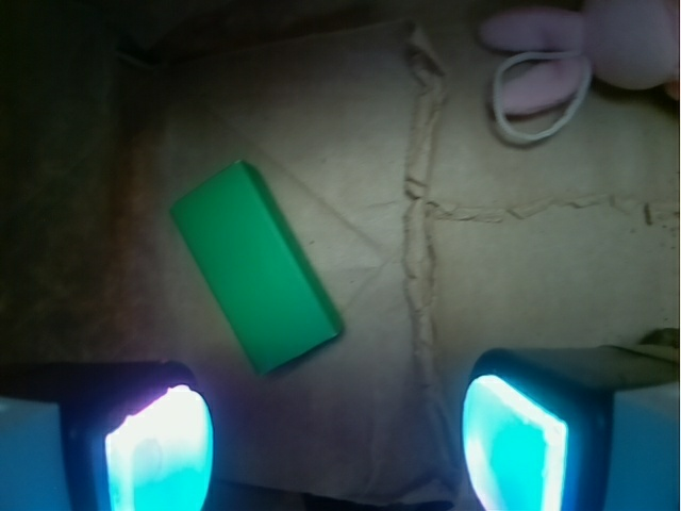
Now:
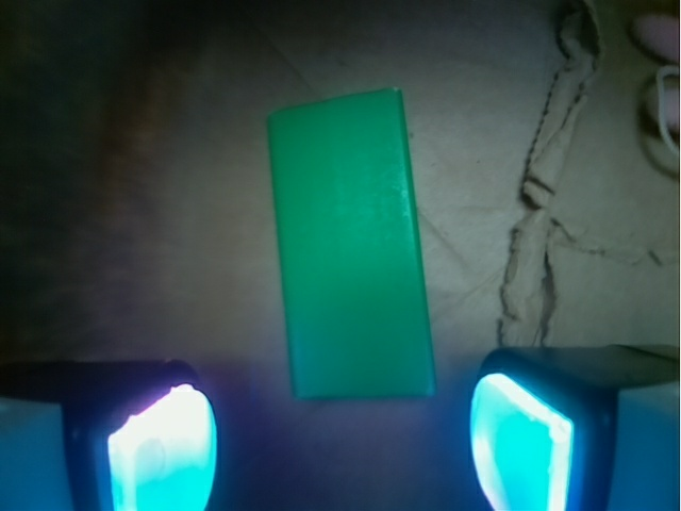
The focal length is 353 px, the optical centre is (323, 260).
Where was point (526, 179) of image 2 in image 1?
[406, 179]
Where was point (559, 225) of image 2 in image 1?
[437, 205]
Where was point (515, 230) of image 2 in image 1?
[405, 216]
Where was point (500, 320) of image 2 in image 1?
[405, 280]
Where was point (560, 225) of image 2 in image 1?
[438, 205]
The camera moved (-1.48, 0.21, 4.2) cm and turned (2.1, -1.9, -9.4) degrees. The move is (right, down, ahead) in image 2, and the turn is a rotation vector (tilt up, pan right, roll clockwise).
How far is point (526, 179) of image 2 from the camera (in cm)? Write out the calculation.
Match in image 1: (406, 179)
Lens distortion: small
With the camera's turn undone = (406, 179) rotated by (-2.1, 1.9, 9.4) degrees = (429, 207)
Parallax in x = 429 - 526 = -97 px
Pixels from centre = 429 - 323 = 106 px
Depth = (focal length * move right - pixels from centre * move ahead) / parallax = (353 * (-1.48) - 106 * 4.2) / (-97) = (-522.44 - 445.2) / (-97) = -967.64 / (-97) = 10.0 cm
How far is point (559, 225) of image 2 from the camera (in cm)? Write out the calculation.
Match in image 1: (437, 205)
Lens distortion: too large to triangulate
Estimated depth ~ 9.6 cm
